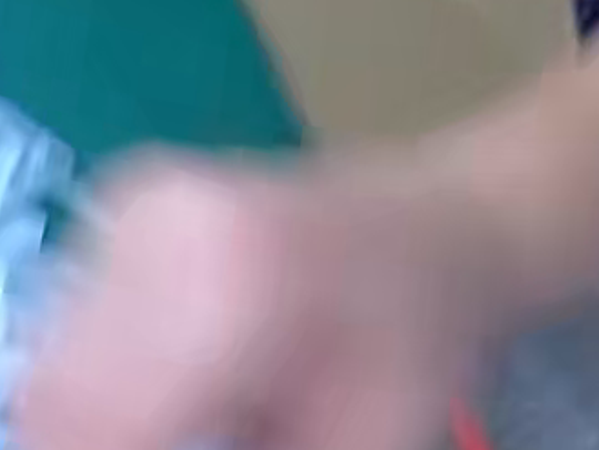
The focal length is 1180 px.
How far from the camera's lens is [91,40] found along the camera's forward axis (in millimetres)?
478

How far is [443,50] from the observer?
0.69m

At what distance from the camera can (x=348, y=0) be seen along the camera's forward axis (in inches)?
26.27

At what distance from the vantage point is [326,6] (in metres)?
0.67

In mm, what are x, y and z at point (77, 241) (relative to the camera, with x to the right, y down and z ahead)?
(-76, 6, 398)

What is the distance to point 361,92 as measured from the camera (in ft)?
2.29

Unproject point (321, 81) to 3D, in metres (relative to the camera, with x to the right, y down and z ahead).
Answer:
(0.012, -0.084, 0.697)

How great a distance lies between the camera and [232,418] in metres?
0.22

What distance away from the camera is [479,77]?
2.318 ft

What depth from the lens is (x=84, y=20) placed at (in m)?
0.48

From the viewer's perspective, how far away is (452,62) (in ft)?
2.29

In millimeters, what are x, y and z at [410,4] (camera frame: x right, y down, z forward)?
(61, -123, 673)
